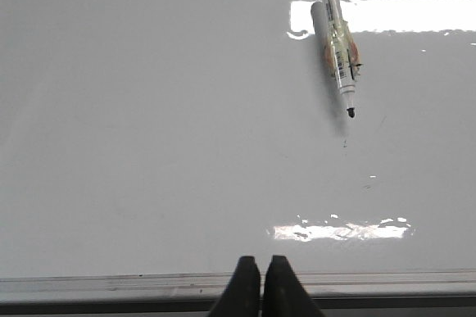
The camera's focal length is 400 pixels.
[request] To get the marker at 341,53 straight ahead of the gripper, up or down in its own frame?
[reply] up
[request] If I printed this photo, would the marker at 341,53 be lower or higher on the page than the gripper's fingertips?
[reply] higher
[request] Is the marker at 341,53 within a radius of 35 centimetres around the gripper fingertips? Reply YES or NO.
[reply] YES
